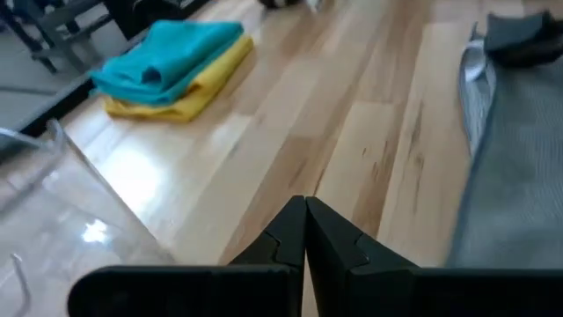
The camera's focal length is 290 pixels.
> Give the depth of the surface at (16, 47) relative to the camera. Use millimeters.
3830
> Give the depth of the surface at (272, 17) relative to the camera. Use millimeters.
448
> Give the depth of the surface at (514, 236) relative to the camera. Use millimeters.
147
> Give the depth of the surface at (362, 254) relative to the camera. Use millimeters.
62
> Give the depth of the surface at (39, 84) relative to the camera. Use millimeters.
2906
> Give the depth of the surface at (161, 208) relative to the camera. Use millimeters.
223
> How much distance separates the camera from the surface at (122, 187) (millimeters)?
252
